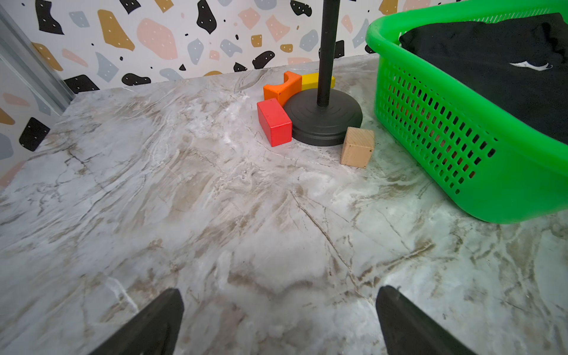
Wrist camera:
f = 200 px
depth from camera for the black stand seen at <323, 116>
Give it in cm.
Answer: 25.6 cm
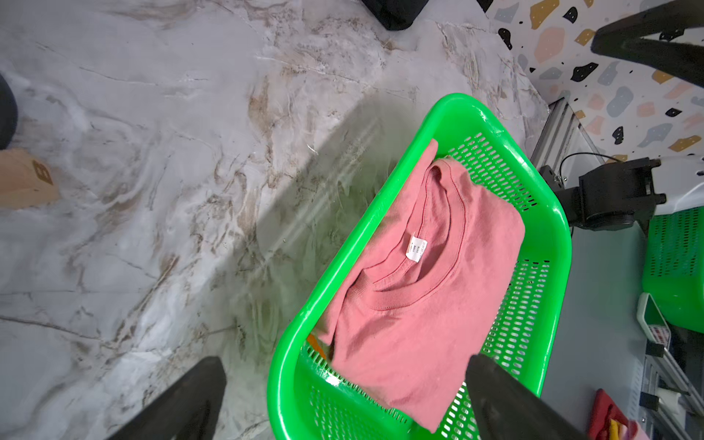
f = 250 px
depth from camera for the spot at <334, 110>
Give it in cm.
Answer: 32.3 cm
